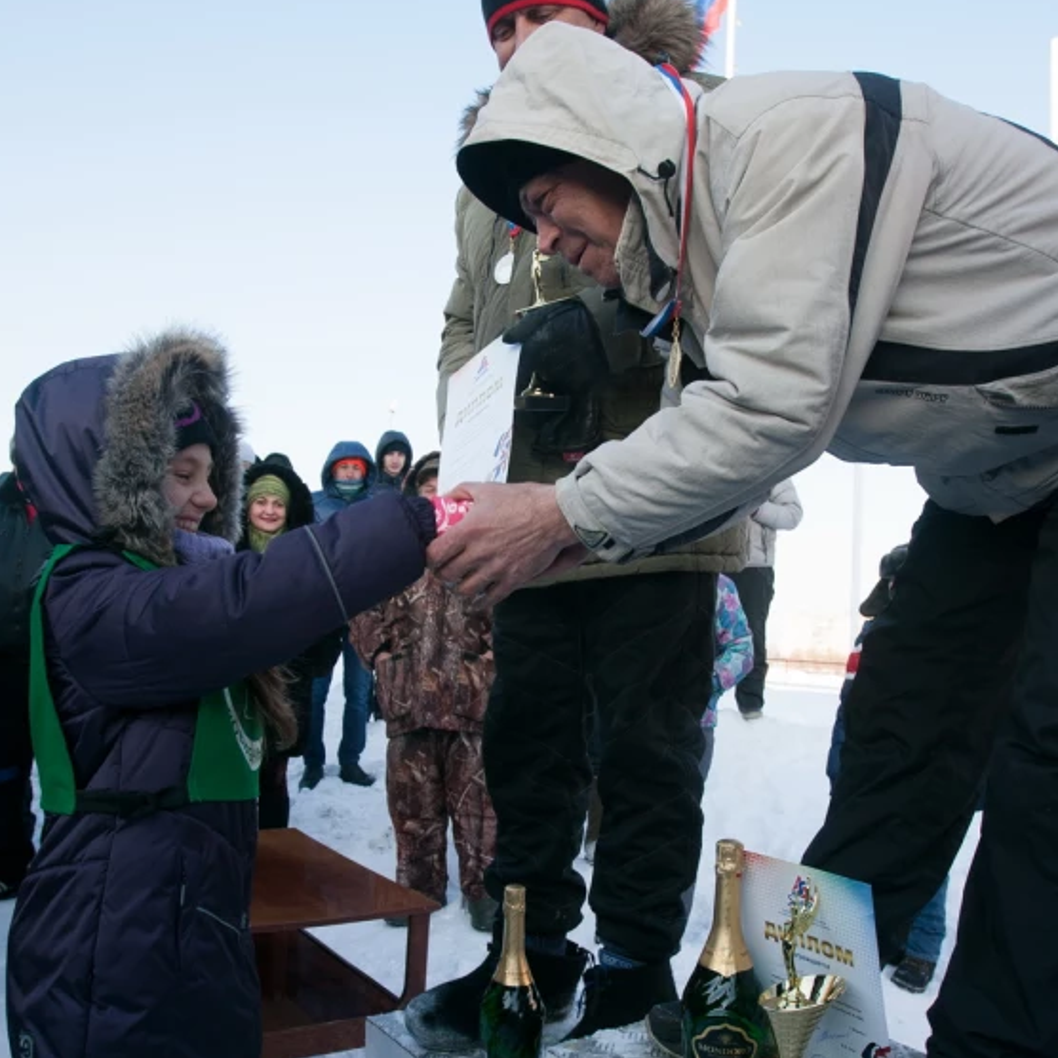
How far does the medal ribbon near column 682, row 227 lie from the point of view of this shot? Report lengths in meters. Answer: I'd estimate 1.519 meters.
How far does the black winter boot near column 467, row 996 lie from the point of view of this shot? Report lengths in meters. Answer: I'd estimate 2.039 meters.
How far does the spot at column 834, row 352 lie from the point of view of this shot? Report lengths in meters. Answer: I'd estimate 1.380 meters.
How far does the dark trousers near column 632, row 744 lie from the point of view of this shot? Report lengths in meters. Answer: I'd estimate 1.974 meters.
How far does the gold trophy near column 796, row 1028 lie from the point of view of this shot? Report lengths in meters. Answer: I'd estimate 1.489 meters.
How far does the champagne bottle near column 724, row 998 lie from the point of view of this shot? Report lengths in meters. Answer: I'd estimate 1.567 meters.
